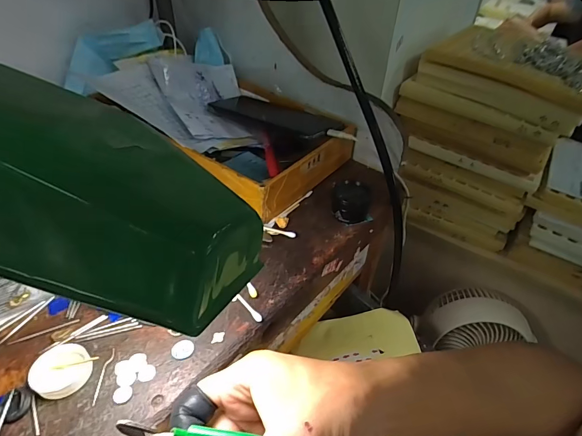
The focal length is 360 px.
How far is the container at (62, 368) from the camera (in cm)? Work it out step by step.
Edges: (81, 345), (40, 396)
Actual size ≈ 4.4 cm
Size in the image = √((81 − 40)² + (396 − 345)²) = 65 px
Depth = focal length × actual size / size in the image = 360 × 4.4 / 65 = 24.4 cm
